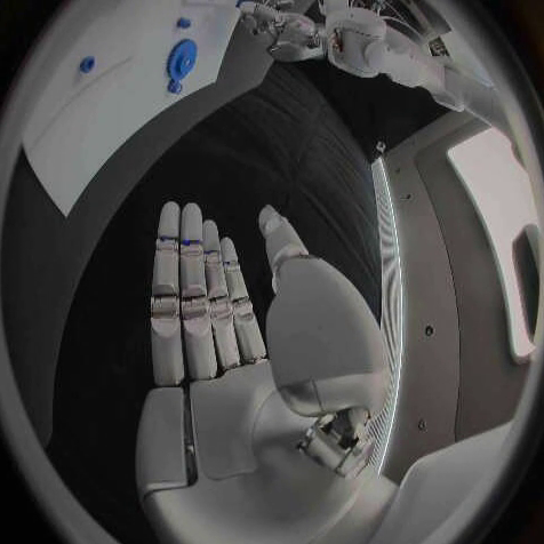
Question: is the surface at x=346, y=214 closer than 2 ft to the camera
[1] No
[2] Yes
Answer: [1]

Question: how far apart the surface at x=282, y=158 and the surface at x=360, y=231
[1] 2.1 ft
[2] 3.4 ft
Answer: [2]

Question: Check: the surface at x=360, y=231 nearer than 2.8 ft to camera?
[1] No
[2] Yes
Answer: [1]

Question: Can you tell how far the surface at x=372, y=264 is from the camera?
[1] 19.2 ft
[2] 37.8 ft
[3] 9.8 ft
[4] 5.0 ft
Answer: [4]

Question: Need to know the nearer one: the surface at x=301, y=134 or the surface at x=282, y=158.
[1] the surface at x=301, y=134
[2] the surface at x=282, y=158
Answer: [2]

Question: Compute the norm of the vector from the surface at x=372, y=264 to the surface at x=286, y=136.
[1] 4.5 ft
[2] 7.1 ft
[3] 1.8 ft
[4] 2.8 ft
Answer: [1]

